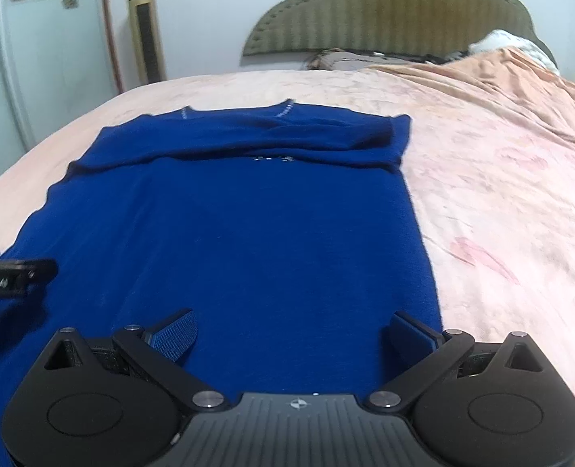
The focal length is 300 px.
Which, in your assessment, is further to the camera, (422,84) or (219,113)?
(422,84)

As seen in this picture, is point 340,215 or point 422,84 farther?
point 422,84

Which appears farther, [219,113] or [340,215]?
[219,113]

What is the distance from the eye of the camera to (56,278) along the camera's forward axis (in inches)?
7.32

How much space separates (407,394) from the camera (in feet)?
0.19

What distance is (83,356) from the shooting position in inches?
2.57

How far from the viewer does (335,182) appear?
26.2 cm

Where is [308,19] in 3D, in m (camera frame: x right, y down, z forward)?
(0.095, -1.077, 1.237)

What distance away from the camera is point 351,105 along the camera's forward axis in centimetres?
46.2

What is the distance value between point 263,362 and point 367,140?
10.29 inches

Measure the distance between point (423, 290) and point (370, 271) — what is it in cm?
3.5

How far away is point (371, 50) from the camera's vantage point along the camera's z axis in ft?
4.38

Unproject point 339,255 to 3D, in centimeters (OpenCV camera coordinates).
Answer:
(3.3, 1.4, 19.1)

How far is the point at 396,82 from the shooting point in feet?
2.01

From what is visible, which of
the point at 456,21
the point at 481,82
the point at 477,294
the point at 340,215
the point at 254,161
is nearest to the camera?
the point at 477,294

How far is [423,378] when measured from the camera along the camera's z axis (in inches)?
2.48

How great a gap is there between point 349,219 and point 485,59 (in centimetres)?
81.0

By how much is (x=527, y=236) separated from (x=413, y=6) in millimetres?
1605

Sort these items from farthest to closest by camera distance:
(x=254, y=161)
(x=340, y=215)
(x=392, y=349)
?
(x=254, y=161)
(x=340, y=215)
(x=392, y=349)

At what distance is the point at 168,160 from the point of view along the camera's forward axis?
1.027 feet

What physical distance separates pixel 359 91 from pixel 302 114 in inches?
8.11

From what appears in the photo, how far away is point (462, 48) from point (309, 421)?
1933 mm

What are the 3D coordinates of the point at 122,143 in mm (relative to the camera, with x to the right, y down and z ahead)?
(-233, -127, 365)
